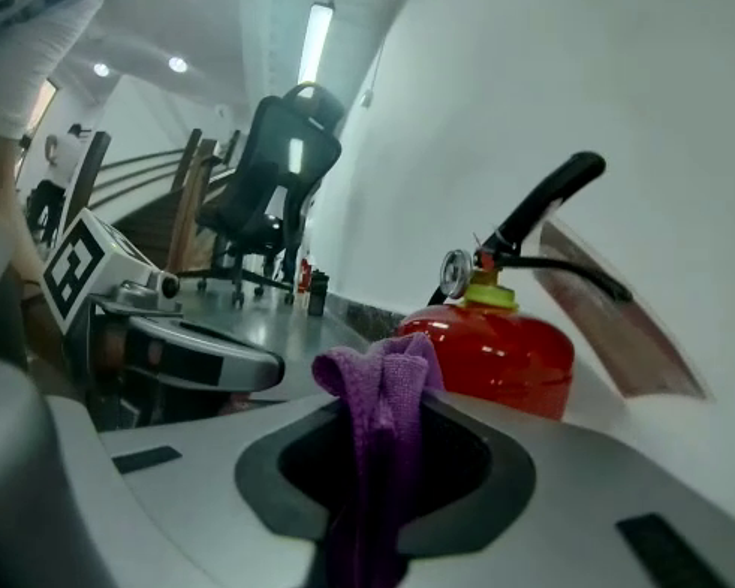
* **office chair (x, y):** <270, 187>
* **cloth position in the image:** <376, 413>
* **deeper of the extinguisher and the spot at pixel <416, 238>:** The spot at pixel <416, 238>
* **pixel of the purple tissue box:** No purple tissue box in this image
